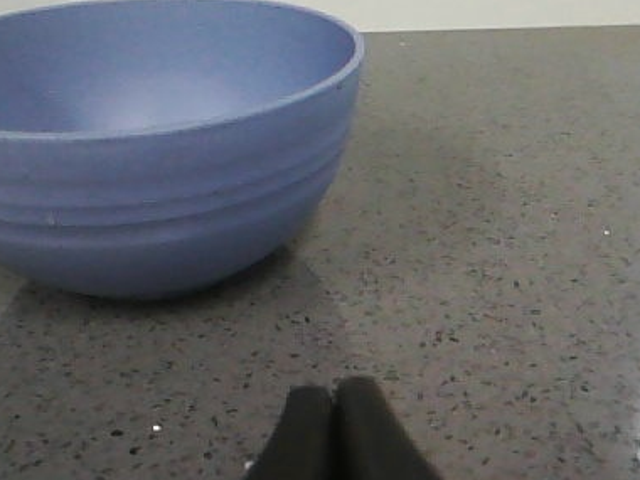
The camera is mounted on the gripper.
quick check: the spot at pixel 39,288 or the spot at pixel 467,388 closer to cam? The spot at pixel 467,388
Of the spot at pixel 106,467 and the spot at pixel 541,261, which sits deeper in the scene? The spot at pixel 541,261
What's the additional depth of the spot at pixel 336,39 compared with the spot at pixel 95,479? Approx. 7.9 cm
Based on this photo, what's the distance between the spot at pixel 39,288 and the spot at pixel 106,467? Approx. 9.4 cm
